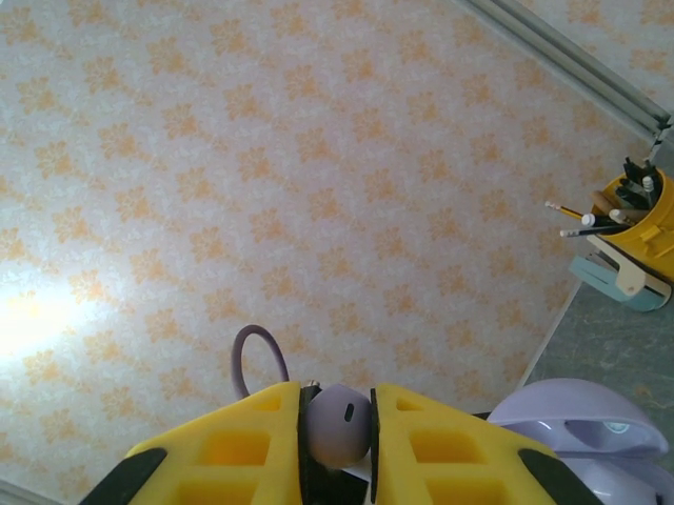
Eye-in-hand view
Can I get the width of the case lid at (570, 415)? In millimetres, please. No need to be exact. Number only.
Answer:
20
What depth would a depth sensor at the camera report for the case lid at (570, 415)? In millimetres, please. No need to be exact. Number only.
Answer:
112
